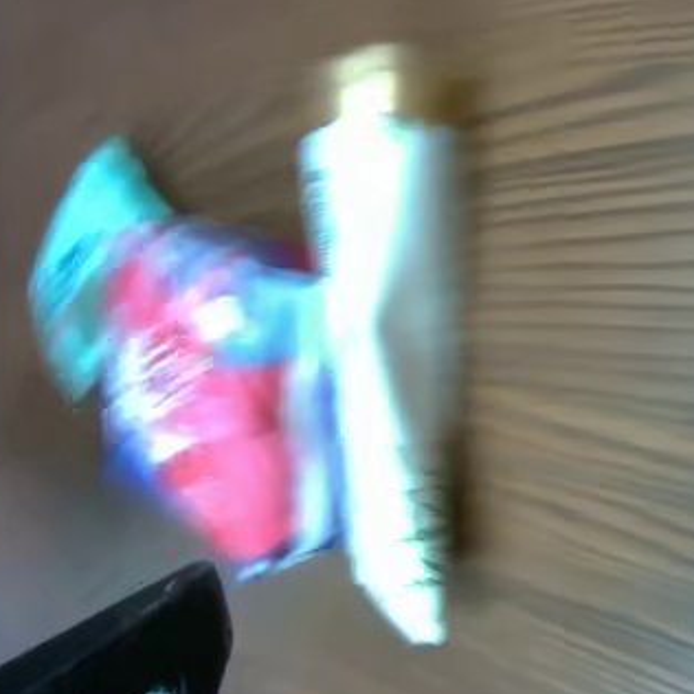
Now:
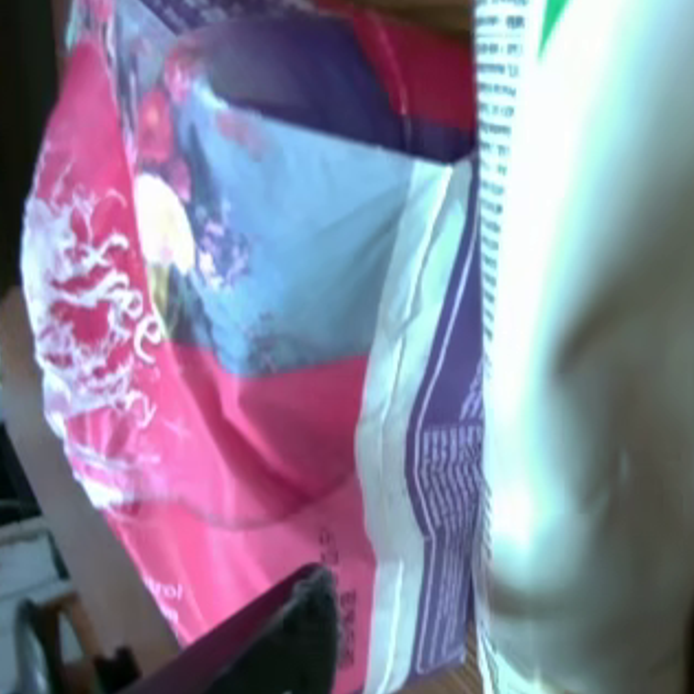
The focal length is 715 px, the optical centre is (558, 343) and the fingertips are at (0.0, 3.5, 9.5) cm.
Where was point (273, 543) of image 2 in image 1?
[268, 444]
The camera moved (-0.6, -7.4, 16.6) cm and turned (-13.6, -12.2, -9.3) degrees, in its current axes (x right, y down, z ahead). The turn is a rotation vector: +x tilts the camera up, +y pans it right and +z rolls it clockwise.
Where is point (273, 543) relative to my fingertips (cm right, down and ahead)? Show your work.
Same point in image 1: (268, 444)
Lens distortion: small
Corrected for the turn = (268, 444) rotated by (13.6, 12.2, 9.3) degrees = (435, 239)
Shift in y = 239 - 543 = -304 px
Pixels from centre = 239 - 343 = -104 px
Depth = (focal length × move down - pixels from centre × move ahead) / shift = (715 × (-7.4) - (-104) × 16.6) / (-304) = (-5291 - (-1726.4)) / (-304) = -3564.6 / (-304) = 11.7 cm
Right of the camera = (x - centre x) × depth / focal length = (273 - 558) × 11.7 / 715 = -4.7 cm
Down from the camera = (y - centre y) × depth / focal length = (543 - 343) × 11.7 / 715 = 3.3 cm
Offset = (right, down, depth) - fingertips = (-4.7, 3.3, 11.7) - (0.0, 3.5, 9.5) = (-4.7, -0.2, 2.2) cm
Is that point where the fingertips would close? no
